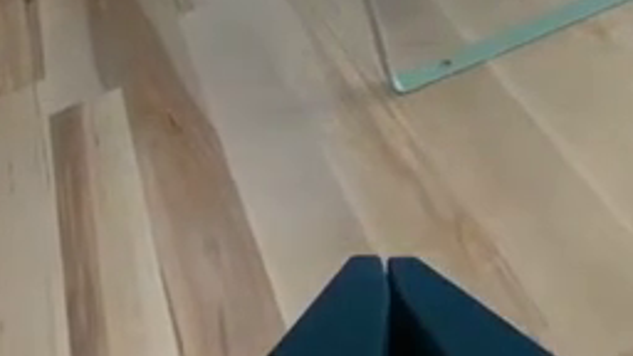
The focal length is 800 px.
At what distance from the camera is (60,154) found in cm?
42.9

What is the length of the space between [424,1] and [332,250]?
0.17 meters

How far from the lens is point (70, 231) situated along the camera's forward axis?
386 millimetres

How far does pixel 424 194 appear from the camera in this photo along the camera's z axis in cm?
34.4

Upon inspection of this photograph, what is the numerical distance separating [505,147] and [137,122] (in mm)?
197

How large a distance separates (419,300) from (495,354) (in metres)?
0.01

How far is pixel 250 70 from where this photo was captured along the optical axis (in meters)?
0.44

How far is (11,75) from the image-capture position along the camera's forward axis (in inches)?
19.65

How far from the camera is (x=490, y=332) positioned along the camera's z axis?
0.08 meters

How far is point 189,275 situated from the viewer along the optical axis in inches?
13.68

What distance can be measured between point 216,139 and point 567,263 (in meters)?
0.18

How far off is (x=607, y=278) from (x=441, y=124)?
109 mm

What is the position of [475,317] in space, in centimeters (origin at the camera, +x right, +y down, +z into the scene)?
(1.7, 1.5, 8.5)

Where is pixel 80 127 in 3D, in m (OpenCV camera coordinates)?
(-0.130, -0.028, 0.443)

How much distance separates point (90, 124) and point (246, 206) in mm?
125

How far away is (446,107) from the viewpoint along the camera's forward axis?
376 millimetres

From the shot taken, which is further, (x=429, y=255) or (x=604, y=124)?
(x=604, y=124)

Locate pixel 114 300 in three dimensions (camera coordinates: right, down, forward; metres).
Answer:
(-0.087, 0.053, 0.348)

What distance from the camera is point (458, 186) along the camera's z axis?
1.123 ft
